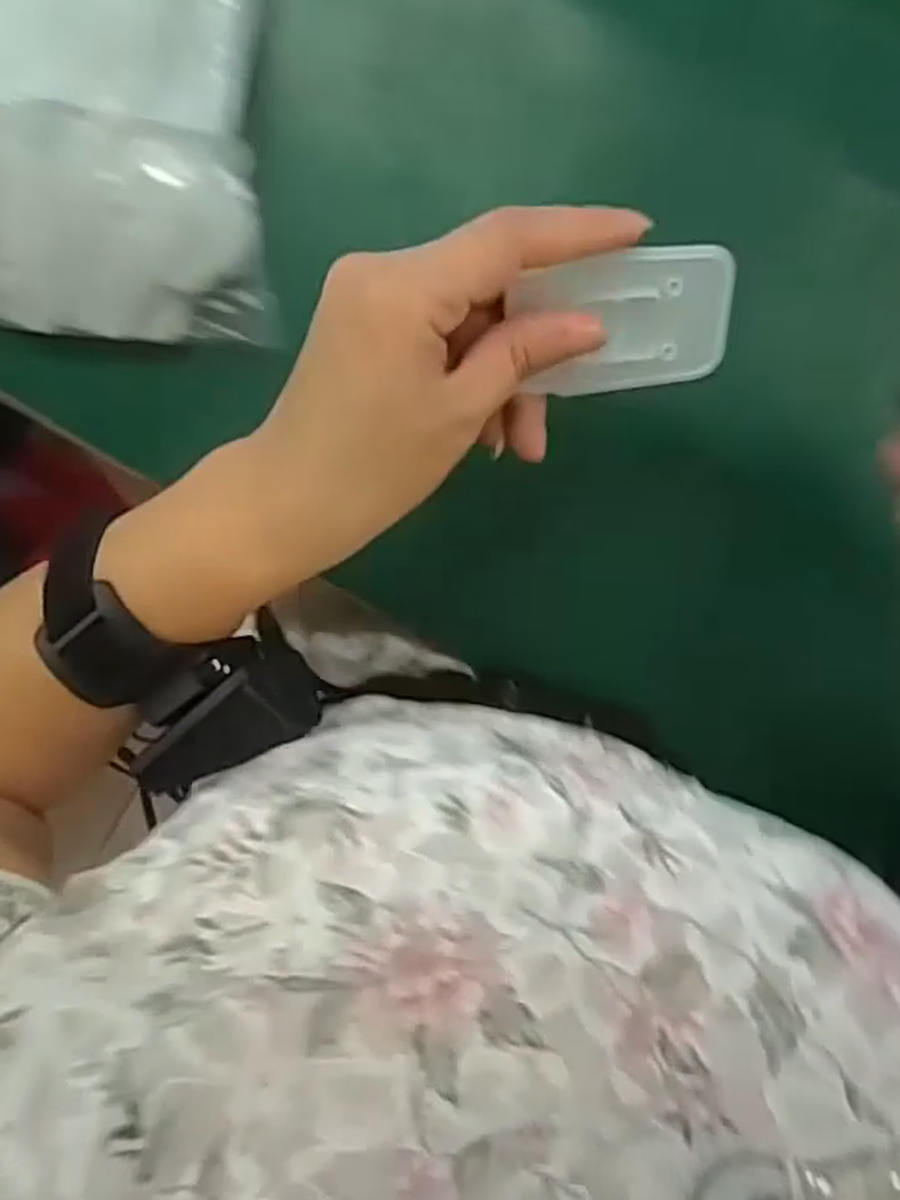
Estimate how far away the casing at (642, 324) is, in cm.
27.7
